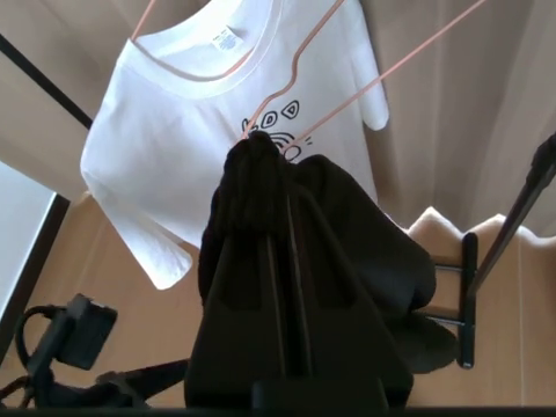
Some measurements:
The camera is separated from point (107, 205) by 47 cm.
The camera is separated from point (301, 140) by 68 cm.
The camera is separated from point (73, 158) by 136 cm.
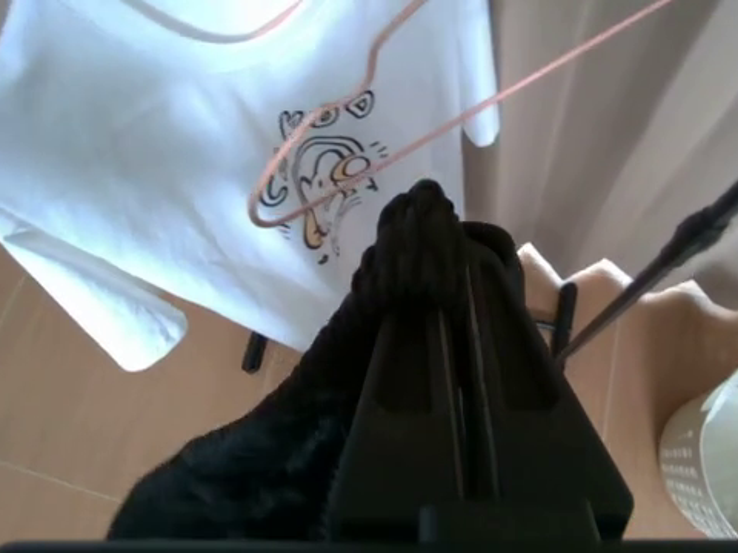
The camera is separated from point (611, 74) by 59 cm.
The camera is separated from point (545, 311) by 123 cm.
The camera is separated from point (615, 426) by 111 cm.
